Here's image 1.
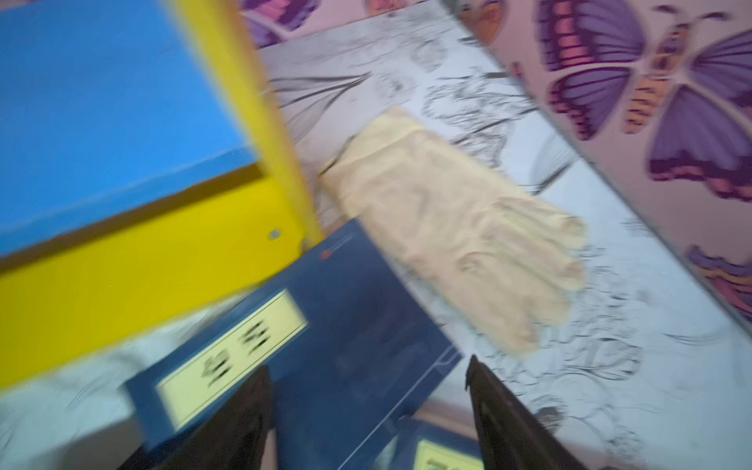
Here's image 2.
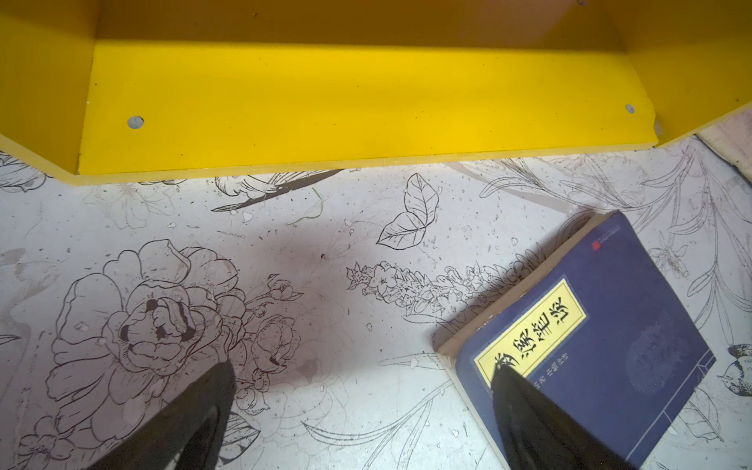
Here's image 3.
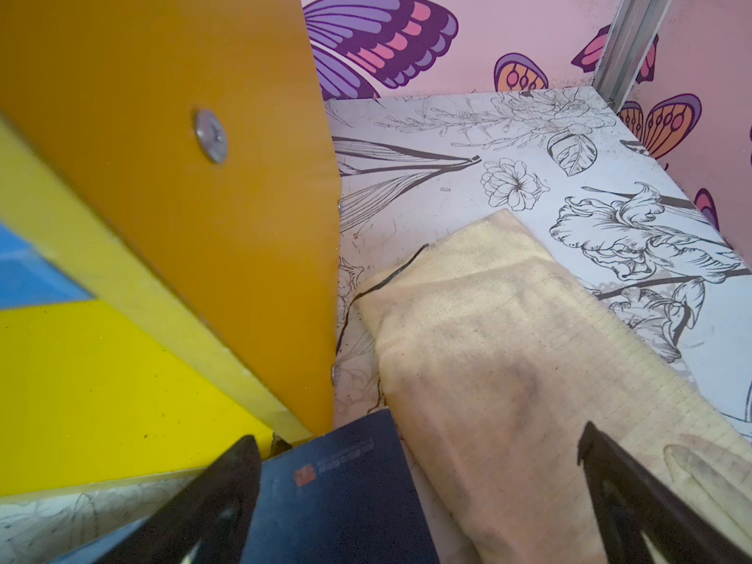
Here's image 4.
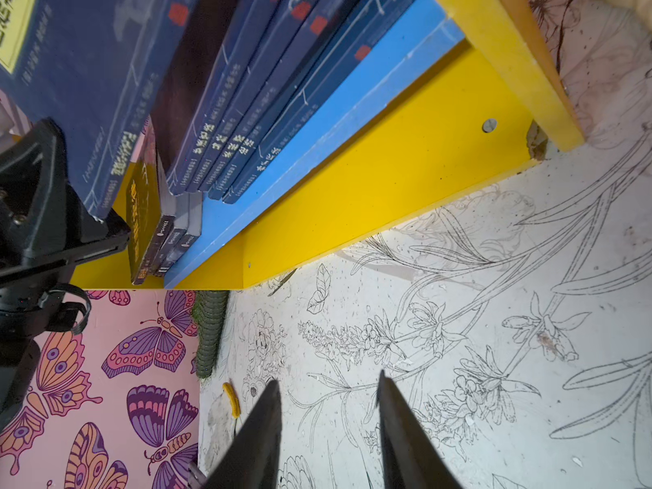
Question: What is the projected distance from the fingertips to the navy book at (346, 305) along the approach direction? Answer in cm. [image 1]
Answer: Roughly 9 cm.

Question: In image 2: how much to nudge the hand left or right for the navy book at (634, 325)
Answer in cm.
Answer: Just about 21 cm to the right.

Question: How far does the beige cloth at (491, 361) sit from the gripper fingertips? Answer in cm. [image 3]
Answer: I estimate 9 cm.

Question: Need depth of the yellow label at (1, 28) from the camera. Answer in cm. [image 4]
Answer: Approximately 14 cm.

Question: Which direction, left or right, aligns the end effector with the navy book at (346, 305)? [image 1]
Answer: I'm going with left.

